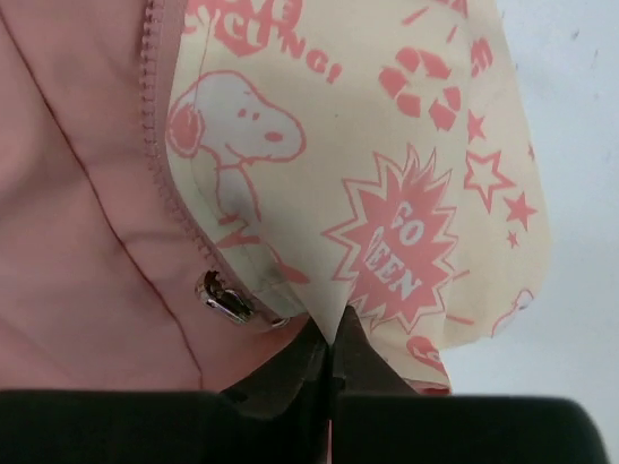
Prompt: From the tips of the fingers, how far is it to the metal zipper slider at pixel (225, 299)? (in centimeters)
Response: 3.8 cm

